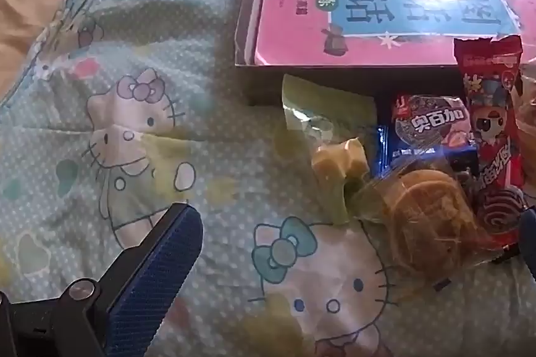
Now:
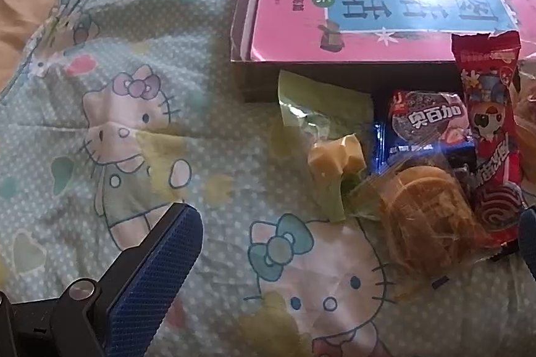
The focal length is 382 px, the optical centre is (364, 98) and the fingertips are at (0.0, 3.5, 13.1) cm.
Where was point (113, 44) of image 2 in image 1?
[117, 47]
